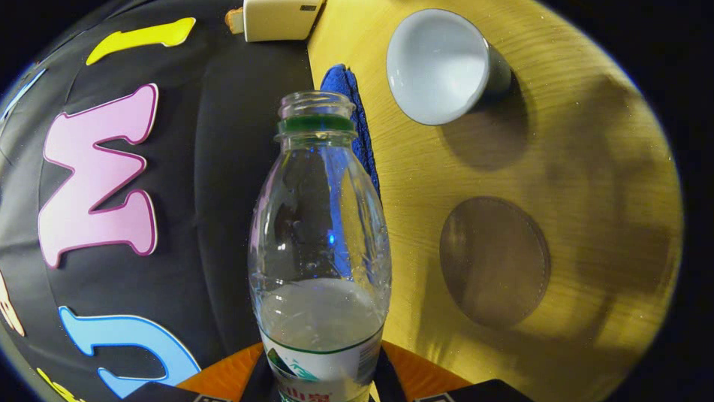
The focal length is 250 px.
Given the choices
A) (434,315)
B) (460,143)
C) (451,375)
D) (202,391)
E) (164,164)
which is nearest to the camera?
(202,391)

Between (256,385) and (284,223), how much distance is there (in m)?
0.084

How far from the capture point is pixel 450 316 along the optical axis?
0.168 meters

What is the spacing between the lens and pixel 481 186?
0.139 metres

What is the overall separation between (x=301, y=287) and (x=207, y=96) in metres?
0.443

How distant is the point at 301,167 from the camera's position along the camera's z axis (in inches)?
3.16

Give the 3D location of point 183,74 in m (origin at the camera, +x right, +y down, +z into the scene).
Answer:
(-0.313, -0.302, 0.317)

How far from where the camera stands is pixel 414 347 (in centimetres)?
21.7

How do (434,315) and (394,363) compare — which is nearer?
(394,363)

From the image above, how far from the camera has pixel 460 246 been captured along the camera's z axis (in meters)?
0.160

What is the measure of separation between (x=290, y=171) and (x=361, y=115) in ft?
0.761

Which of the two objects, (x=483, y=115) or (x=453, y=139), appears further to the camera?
(x=453, y=139)

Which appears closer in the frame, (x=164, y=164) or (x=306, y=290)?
(x=306, y=290)

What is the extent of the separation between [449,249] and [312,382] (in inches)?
5.44

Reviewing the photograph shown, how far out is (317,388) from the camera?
7.6 cm

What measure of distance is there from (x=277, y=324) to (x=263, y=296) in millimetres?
13

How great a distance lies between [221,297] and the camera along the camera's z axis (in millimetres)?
323

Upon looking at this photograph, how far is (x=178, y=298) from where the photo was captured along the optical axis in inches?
11.04

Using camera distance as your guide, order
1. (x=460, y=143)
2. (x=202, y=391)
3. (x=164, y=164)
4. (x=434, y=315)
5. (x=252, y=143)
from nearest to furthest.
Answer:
(x=202, y=391)
(x=460, y=143)
(x=434, y=315)
(x=164, y=164)
(x=252, y=143)

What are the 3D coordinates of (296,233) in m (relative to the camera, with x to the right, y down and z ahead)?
(-0.019, 0.012, 0.076)

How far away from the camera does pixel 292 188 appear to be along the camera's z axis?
78 millimetres

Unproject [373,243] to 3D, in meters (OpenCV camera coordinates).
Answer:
(0.006, 0.017, 0.086)

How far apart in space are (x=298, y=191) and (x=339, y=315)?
0.051 metres
